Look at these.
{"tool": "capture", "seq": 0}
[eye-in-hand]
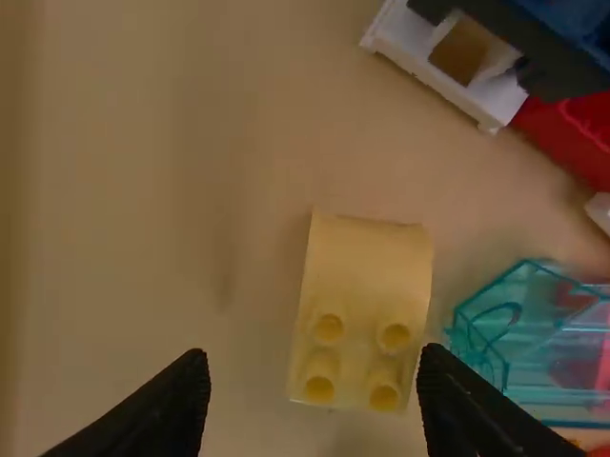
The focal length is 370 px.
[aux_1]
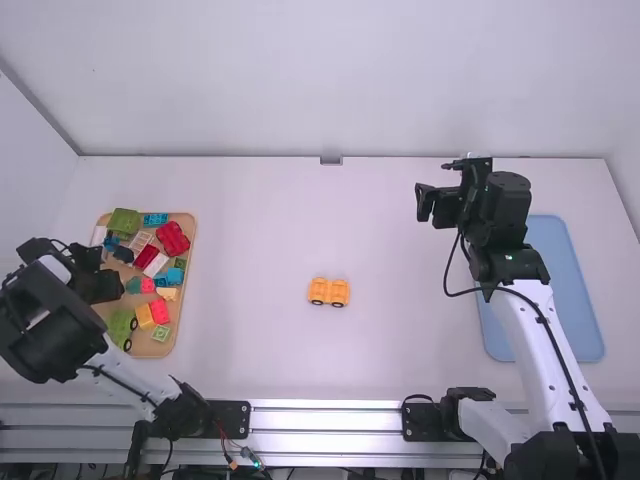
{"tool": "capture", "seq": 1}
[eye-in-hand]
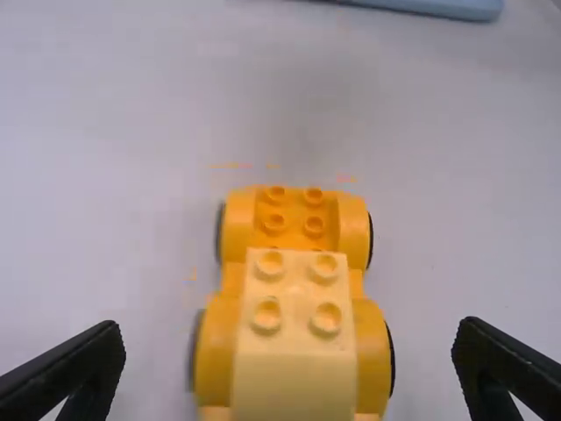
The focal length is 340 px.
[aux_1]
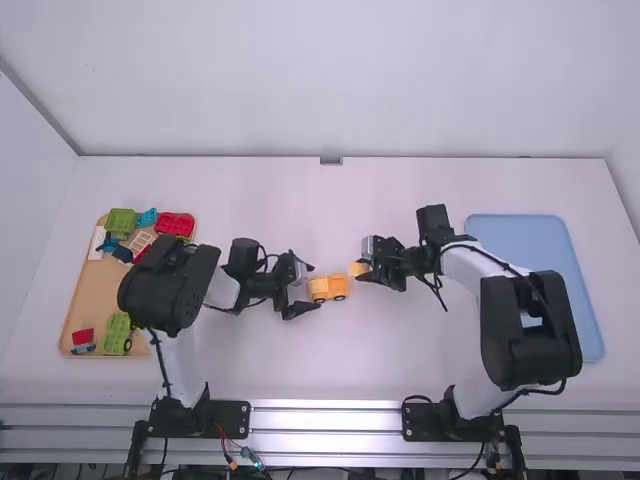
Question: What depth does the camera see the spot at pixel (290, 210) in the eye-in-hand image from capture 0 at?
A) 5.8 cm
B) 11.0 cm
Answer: B)

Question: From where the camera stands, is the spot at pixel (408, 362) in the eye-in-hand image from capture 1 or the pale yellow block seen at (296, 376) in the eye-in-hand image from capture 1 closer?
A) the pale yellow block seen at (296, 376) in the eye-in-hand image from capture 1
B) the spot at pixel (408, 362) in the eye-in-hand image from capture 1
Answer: A)

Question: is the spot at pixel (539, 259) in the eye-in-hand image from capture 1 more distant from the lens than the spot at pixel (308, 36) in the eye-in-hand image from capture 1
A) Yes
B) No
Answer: B)

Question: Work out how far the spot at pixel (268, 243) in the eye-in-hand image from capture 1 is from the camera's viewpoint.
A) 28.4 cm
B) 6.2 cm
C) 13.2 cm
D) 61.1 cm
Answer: C)

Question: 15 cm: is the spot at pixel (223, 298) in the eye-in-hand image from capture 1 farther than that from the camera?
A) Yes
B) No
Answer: B)

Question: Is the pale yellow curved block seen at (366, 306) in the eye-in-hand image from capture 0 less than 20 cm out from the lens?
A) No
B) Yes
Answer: B)

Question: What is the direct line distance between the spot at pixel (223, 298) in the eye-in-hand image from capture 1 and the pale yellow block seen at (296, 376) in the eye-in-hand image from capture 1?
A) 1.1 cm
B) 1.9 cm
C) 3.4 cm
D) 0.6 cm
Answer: C)

